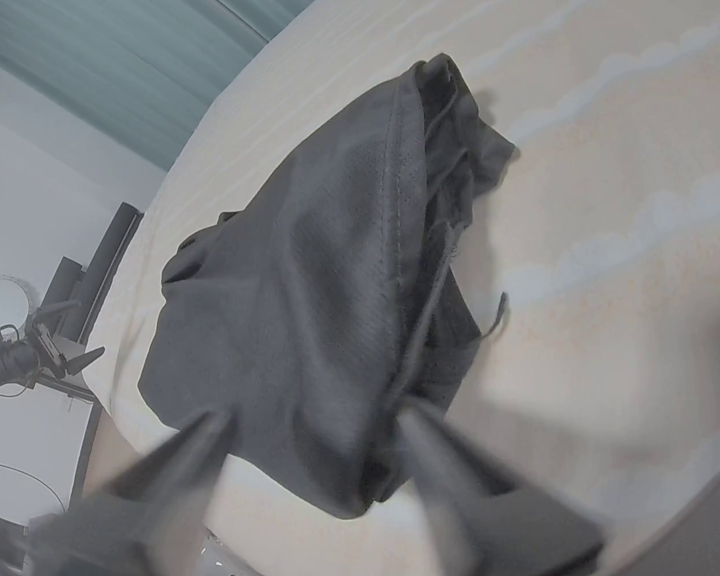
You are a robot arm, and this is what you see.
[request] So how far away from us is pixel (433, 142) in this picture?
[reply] 145 millimetres
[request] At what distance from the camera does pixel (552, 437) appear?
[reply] 83 millimetres
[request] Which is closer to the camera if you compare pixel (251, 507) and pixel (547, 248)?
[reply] pixel (547, 248)
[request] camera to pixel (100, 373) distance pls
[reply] 481 millimetres
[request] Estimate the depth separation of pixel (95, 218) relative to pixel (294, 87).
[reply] 1342 millimetres
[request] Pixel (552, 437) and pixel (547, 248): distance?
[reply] 65 millimetres
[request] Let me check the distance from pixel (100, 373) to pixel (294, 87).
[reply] 683 millimetres
